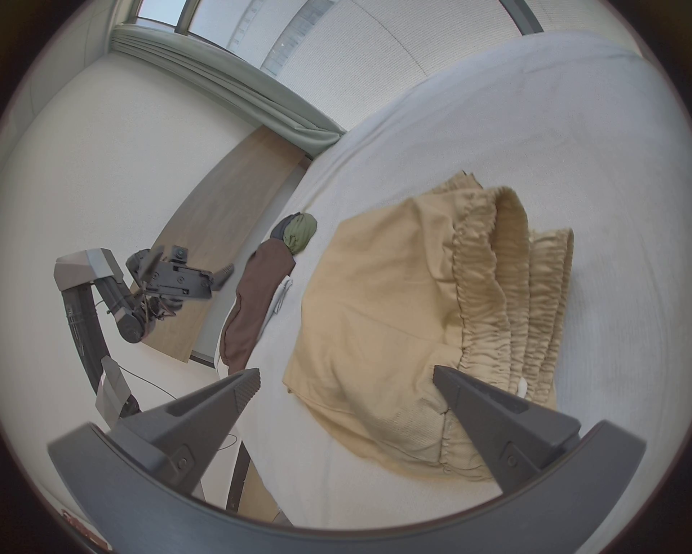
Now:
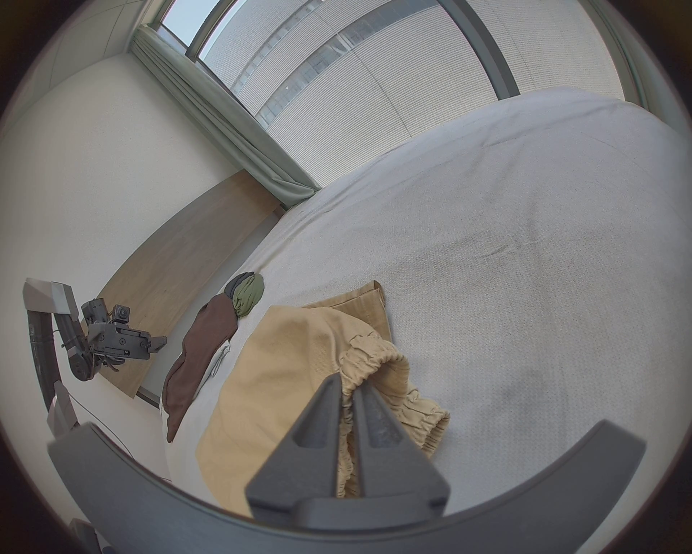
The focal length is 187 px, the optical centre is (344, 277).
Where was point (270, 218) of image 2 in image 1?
[296, 170]
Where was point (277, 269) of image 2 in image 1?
[327, 203]
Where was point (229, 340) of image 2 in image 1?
[290, 275]
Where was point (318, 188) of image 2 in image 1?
[343, 132]
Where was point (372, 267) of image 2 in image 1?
[448, 167]
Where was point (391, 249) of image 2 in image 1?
[464, 151]
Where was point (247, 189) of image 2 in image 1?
[270, 143]
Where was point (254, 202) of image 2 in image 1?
[279, 155]
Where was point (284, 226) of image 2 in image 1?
[317, 172]
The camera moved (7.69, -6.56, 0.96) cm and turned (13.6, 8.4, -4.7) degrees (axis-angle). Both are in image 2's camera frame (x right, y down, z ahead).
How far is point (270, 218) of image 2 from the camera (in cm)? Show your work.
Same point in image 1: (296, 170)
Lens distortion: too large to triangulate
Depth ≈ 123.7 cm
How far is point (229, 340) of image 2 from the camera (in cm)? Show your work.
Same point in image 1: (290, 275)
Lens distortion: too large to triangulate
Depth ≈ 39.3 cm
